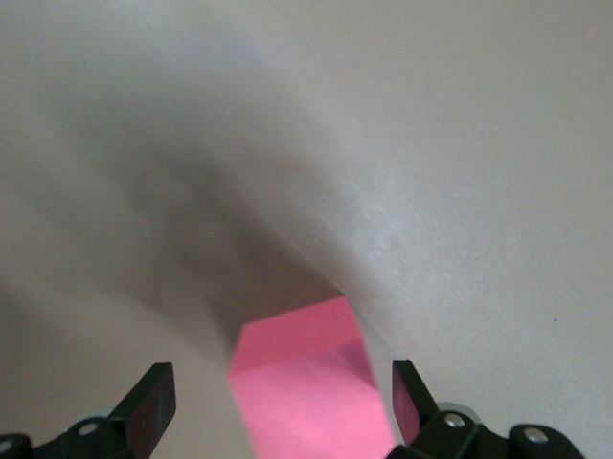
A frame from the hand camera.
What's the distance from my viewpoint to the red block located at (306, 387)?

0.152 meters

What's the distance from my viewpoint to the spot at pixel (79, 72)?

0.188 meters

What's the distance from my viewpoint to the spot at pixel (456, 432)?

0.098 meters

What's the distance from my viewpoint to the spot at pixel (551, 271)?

0.206 meters

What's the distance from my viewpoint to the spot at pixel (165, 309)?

0.205 meters

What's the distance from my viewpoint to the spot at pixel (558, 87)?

0.193 meters

